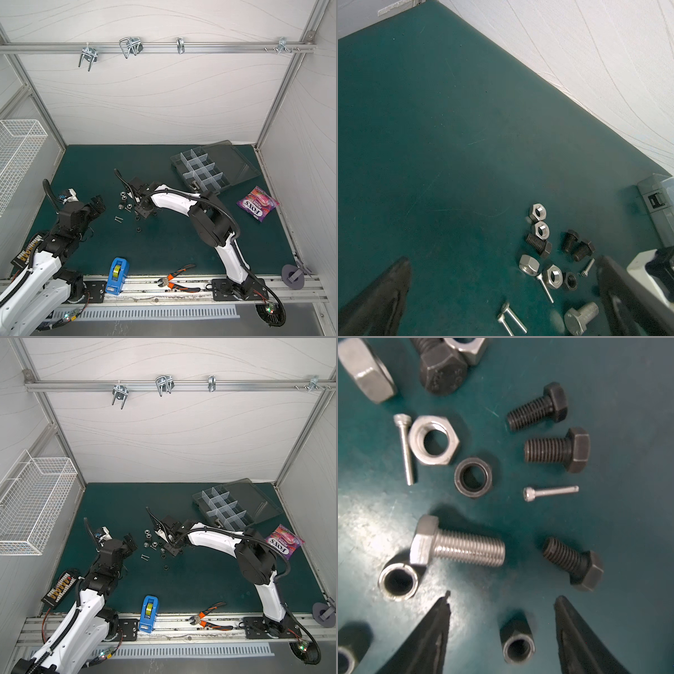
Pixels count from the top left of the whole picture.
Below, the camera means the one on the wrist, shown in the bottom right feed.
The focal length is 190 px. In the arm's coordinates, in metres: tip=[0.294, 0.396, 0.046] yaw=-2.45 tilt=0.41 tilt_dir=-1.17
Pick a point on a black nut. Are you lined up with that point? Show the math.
Black nut: at (517, 642)
Spot straight below the gripper: (491, 580)
Error right in the image ≈ 0.016 m
Error up in the image ≈ -0.038 m
Image right, in the arm's axes = (cos(yaw), sin(yaw)) = (cos(-2.45), sin(-2.45)) = (-0.770, -0.638)
Image up, in the arm's axes = (-sin(yaw), cos(yaw)) = (0.638, -0.770)
Move = error right × image right + error up × image up = 0.016 × (-0.770, -0.638) + (-0.038) × (0.638, -0.770) = (-0.037, 0.019) m
New position = tip + move = (0.294, 0.396) + (-0.037, 0.019) = (0.257, 0.415) m
Length of the move = √((-0.037)² + 0.019²) = 0.042 m
Lined up (within 0.02 m)? 0.042 ≥ 0.02, so no
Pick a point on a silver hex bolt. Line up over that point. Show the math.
Silver hex bolt: at (462, 547)
Spot straight below the gripper: (491, 580)
Error right in the image ≈ -0.017 m
Error up in the image ≈ 0.026 m
Image right, in the arm's axes = (cos(yaw), sin(yaw)) = (cos(-2.45), sin(-2.45)) = (-0.770, -0.638)
Image up, in the arm's axes = (-sin(yaw), cos(yaw)) = (0.638, -0.770)
Move = error right × image right + error up × image up = -0.017 × (-0.770, -0.638) + 0.026 × (0.638, -0.770) = (0.030, -0.009) m
New position = tip + move = (0.294, 0.396) + (0.030, -0.009) = (0.324, 0.387) m
Length of the move = √(0.030² + (-0.009)²) = 0.031 m
Lined up before moving (within 0.02 m)? 0.031 ≥ 0.02, so no
